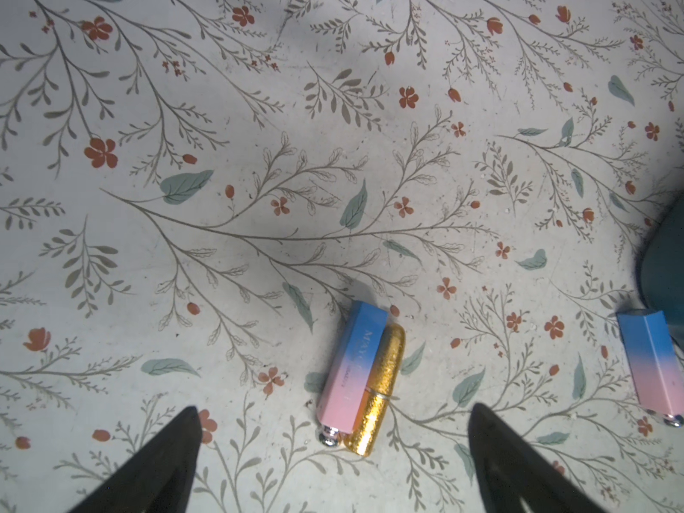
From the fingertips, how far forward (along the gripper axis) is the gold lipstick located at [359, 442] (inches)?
Approx. 1.7 inches.
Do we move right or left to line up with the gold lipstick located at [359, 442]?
Pretty sure it's right.
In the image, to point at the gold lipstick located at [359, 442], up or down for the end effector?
Go down to aim at the gold lipstick located at [359, 442].
